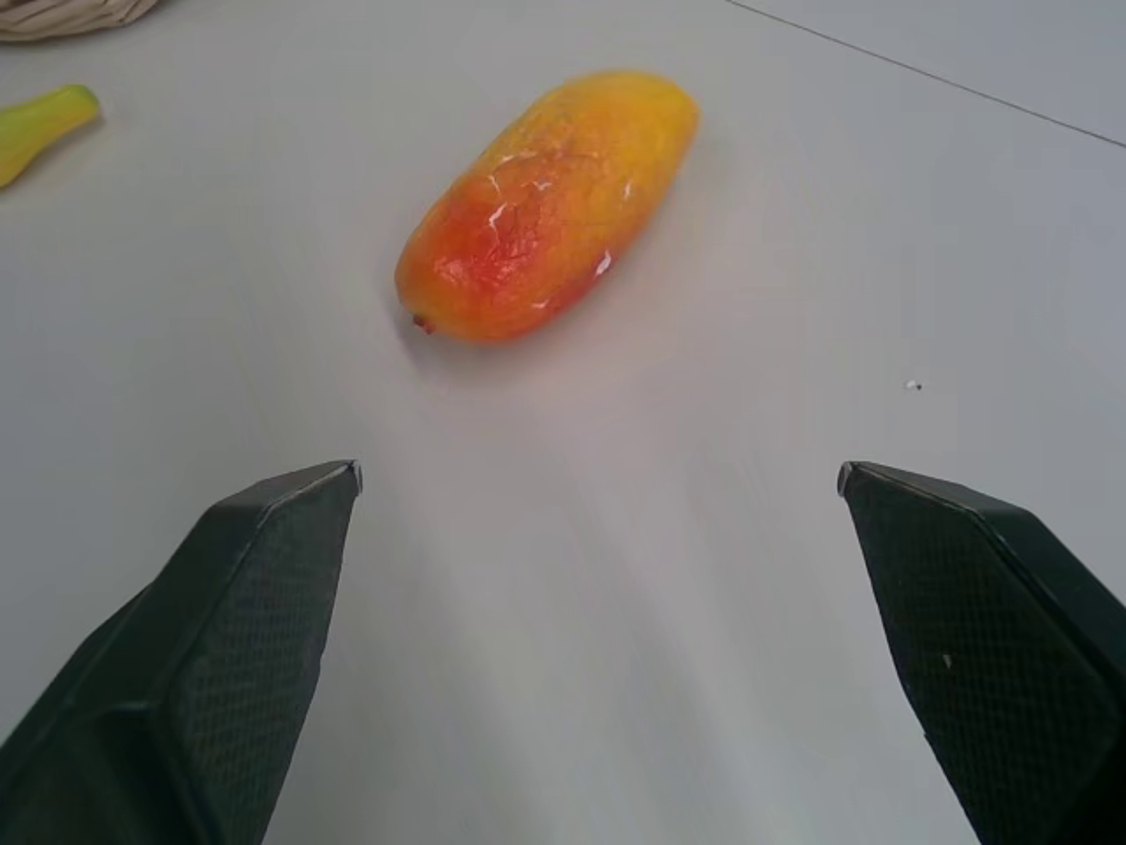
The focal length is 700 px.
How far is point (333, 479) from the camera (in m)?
0.093
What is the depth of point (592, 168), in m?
0.210
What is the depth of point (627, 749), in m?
0.177
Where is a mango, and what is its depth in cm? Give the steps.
Location: (553, 203)
Opposite edges: (487, 147), (611, 265)
Size in pixels = √((611 - 487)² + (265 - 147)²) = 171 px
Real size ≈ 5.3 cm
Distance = focal length × real size / size in pixels = 700 × 5.3 / 171 = 21.7 cm
